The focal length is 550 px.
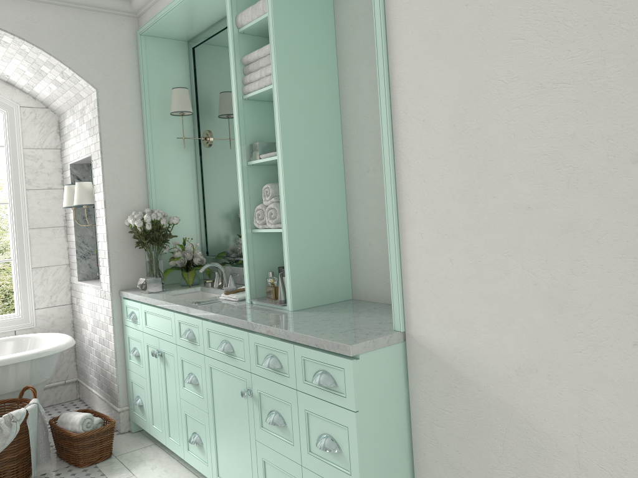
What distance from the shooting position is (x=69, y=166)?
5.11m

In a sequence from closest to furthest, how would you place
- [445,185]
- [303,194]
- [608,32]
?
1. [608,32]
2. [445,185]
3. [303,194]

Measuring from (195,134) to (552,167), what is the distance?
11.5ft

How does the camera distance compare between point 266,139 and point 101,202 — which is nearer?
point 266,139

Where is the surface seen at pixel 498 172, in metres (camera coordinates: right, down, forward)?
(0.64, -0.16, 1.98)

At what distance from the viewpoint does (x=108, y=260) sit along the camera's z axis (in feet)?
14.4

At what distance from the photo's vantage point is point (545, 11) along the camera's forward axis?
1.80 meters

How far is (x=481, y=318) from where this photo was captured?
6.80ft

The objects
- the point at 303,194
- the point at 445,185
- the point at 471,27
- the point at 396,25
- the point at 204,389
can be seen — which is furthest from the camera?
the point at 204,389

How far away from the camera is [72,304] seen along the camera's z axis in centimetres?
533

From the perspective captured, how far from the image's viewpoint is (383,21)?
2.36 m

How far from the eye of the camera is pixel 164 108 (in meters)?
4.64

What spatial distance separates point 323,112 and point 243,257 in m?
1.01

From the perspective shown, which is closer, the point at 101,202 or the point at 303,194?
the point at 303,194

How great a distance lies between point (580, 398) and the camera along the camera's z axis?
1.79 metres

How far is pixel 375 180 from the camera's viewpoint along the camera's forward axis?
308cm

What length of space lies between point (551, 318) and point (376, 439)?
2.97 feet

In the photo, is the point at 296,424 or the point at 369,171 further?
the point at 369,171

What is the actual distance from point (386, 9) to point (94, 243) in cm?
390

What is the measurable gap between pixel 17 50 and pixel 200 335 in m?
2.74

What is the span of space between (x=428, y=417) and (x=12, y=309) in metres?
9.24

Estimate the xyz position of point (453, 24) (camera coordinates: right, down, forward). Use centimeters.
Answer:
(51, -73, 209)

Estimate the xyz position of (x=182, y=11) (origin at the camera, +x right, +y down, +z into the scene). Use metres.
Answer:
(-1.01, -1.51, 4.08)
